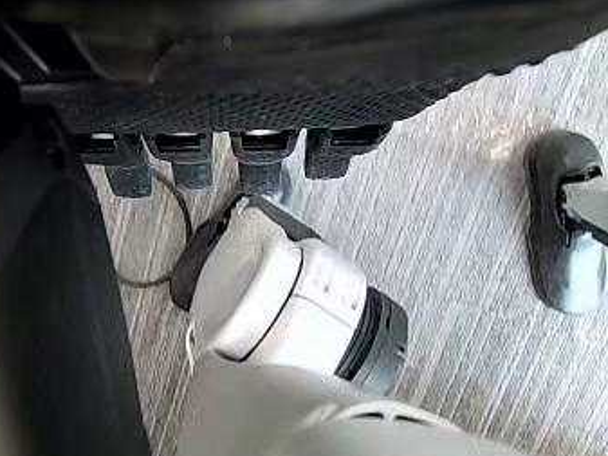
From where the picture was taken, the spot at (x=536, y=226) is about 62.2 cm away.
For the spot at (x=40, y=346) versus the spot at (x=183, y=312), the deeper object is the spot at (x=183, y=312).
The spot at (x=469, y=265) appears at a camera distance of 64.2 cm.
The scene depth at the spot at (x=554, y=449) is 68.9 cm.
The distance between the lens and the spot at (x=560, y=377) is 67.7 cm.
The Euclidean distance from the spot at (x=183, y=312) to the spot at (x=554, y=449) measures 48.0 cm.
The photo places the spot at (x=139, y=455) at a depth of 7.0 cm.
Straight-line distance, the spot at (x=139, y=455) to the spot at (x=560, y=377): 70.2 cm.
